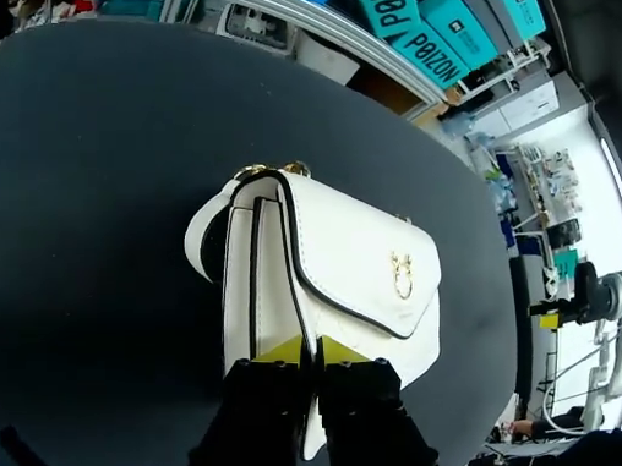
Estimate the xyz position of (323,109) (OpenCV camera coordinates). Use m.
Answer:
(0.016, -0.158, 0.305)

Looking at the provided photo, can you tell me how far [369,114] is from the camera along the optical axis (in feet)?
1.196

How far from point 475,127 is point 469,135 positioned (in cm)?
20.9

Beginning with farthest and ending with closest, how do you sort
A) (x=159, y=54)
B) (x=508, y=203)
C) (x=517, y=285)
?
(x=508, y=203) > (x=517, y=285) > (x=159, y=54)

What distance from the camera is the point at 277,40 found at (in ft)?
2.776

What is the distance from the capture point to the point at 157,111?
0.181 meters

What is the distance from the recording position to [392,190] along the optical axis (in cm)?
33.2

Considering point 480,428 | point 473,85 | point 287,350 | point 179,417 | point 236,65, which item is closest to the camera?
point 287,350

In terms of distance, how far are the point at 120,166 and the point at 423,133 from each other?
515 millimetres

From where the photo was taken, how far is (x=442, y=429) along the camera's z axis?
0.263 metres

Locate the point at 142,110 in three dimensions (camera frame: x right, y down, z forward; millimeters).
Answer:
(-146, -109, 173)

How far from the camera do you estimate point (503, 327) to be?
1.603 ft

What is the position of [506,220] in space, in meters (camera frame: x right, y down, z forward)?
(3.216, -0.247, 3.391)

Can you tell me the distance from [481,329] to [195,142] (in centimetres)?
54.5

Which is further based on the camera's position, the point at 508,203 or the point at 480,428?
the point at 508,203

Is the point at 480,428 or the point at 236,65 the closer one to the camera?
the point at 236,65

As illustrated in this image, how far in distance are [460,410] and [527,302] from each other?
85.3 cm

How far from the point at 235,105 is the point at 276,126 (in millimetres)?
48

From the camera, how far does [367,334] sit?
122 mm

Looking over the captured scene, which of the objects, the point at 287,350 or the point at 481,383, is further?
the point at 481,383

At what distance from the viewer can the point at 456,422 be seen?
0.938 ft

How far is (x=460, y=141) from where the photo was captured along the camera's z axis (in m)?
3.470

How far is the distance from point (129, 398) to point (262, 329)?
4.61 inches
